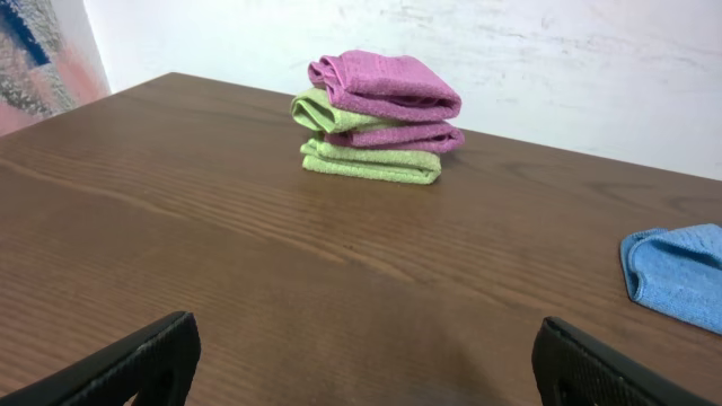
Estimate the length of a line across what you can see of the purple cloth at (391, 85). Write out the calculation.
Real size ≈ 16.7 cm
Endpoints: (308, 72), (459, 97)
Size in pixels = sqrt((459 - 308)^2 + (97 - 72)^2) = 153 px
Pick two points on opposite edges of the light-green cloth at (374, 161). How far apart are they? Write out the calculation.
Real size ≈ 16.2 cm
Endpoints: (301, 151), (440, 171)
Size in pixels = sqrt((440 - 301)^2 + (171 - 151)^2) = 140 px
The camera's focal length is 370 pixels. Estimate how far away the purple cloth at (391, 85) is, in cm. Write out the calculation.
Distance from the camera = focal length * real size / size in pixels = 370 * 16.7 / 153 = 40.4 cm
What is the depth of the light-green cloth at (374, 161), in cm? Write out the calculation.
Distance from the camera = focal length * real size / size in pixels = 370 * 16.2 / 140 = 42.8 cm
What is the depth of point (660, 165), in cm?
54.8
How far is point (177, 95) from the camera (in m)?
0.595
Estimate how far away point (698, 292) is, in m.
0.319
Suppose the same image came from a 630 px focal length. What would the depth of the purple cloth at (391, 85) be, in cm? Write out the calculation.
Distance from the camera = focal length * real size / size in pixels = 630 * 16.7 / 153 = 68.8 cm
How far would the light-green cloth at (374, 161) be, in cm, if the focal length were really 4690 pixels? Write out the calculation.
Distance from the camera = focal length * real size / size in pixels = 4690 * 16.2 / 140 = 542.7 cm
